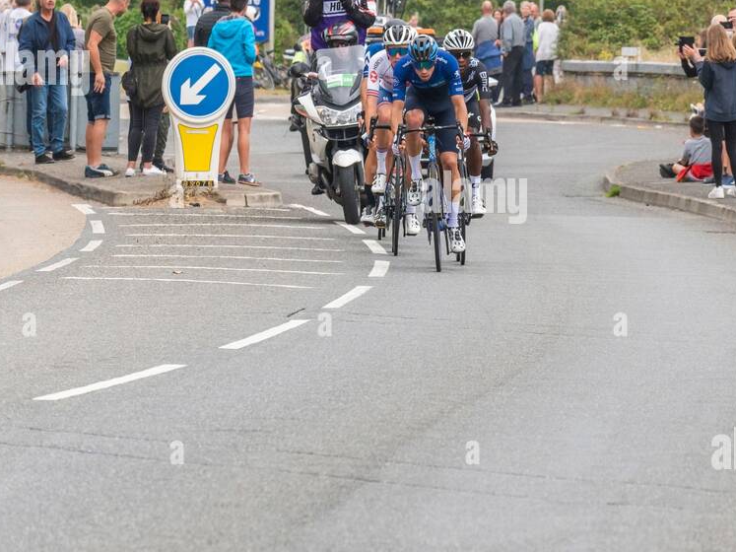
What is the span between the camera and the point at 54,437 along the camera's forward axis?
9.36 m

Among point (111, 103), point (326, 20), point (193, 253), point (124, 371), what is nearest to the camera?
point (124, 371)

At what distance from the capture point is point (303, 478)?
27.7 ft

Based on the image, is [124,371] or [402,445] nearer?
[402,445]

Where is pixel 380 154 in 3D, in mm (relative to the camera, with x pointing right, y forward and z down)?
(112, 18363, -1068)

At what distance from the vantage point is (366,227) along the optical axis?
19.7m

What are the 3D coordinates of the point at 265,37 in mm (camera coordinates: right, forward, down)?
(-2160, 44217, -5020)

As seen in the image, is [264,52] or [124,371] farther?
[264,52]

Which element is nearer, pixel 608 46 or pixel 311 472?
pixel 311 472

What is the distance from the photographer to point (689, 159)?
83.6ft

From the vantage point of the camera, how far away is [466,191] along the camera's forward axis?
1675 centimetres

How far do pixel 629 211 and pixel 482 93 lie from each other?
10.8ft

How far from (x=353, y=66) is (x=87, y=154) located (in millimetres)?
6309

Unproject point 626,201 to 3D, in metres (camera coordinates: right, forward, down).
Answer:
(3.04, 24.57, -0.88)

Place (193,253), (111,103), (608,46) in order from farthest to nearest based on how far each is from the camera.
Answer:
(608,46) → (111,103) → (193,253)

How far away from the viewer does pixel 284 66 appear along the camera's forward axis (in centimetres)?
4862

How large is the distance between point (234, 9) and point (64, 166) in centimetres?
381

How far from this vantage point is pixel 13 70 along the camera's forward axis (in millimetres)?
25258

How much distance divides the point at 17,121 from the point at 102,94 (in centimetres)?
399

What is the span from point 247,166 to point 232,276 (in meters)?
6.29

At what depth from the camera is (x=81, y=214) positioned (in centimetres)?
2039

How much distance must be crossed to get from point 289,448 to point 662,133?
87.3 ft

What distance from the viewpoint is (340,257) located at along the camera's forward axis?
56.2 feet
